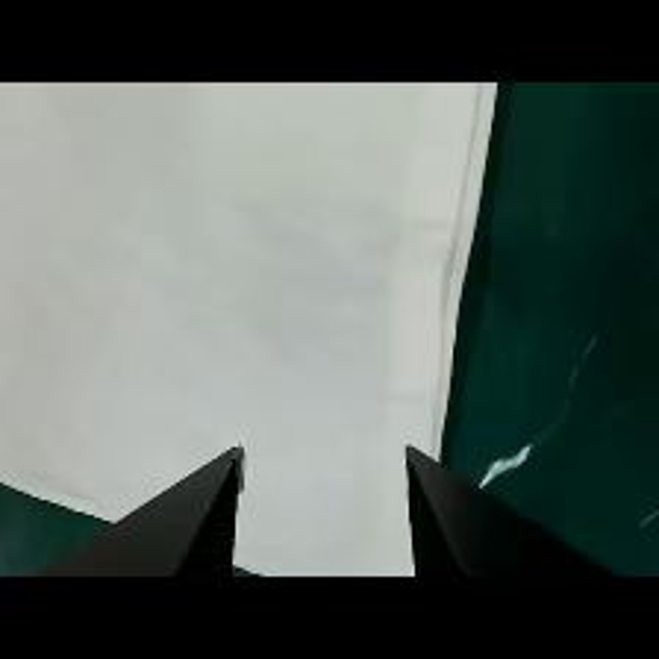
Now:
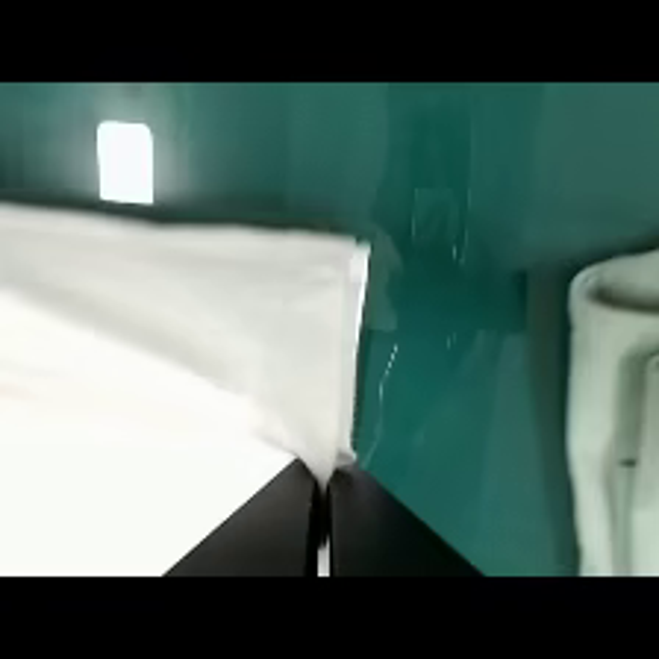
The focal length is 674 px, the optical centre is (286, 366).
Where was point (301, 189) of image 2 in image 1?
out of view
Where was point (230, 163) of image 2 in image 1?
out of view
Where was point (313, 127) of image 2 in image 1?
out of view
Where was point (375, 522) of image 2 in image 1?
on the gripper
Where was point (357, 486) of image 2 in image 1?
on the gripper
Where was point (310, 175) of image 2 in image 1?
out of view
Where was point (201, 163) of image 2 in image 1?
out of view
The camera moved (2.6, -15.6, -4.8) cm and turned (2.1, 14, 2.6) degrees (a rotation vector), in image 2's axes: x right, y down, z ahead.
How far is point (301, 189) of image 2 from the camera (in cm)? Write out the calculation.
Match in image 1: out of view, so can't triangulate
Estimated depth ≈ 24.7 cm
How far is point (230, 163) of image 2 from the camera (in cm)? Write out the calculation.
Match in image 1: out of view, so can't triangulate
Estimated depth ≈ 24.7 cm
